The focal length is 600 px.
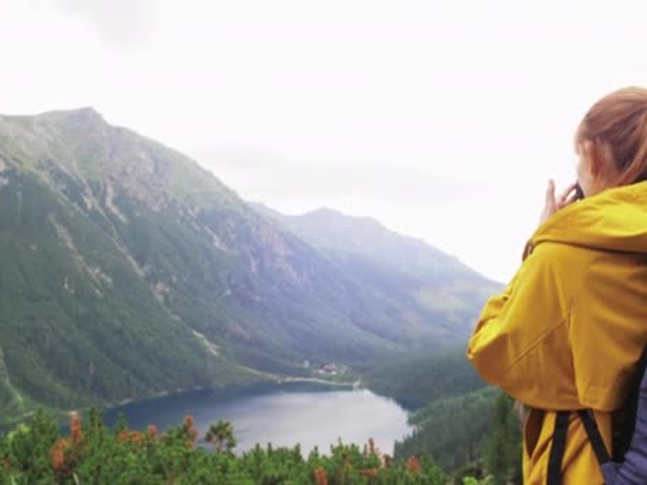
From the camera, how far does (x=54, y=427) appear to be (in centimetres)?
796

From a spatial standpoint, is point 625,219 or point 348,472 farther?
point 348,472

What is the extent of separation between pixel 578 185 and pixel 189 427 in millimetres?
7676

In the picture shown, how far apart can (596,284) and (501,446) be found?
41.0 m

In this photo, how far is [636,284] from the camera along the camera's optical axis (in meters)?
1.96

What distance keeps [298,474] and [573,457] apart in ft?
19.0

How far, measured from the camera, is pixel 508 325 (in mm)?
2092

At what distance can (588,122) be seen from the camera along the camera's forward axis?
237 cm

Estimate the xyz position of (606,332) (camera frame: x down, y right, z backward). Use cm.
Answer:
(30, 95, -200)

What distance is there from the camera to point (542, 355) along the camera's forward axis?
2.09m

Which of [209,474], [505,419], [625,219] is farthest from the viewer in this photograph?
[505,419]

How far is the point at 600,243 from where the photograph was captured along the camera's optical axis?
1953 millimetres

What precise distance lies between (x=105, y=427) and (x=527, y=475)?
7545mm

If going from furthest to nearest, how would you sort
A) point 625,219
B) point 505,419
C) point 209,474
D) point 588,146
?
point 505,419 > point 209,474 > point 588,146 > point 625,219

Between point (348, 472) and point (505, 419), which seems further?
point (505, 419)

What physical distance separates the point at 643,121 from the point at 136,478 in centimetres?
604

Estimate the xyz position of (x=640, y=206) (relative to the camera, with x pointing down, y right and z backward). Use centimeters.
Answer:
(-12, 109, -204)

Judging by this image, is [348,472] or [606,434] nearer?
[606,434]

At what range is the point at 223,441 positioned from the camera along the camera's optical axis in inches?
380

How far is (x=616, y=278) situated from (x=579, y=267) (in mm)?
120

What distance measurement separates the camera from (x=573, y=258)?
2.00 m

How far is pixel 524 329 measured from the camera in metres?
2.08

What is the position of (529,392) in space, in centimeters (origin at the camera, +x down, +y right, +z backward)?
(54, 74, -215)
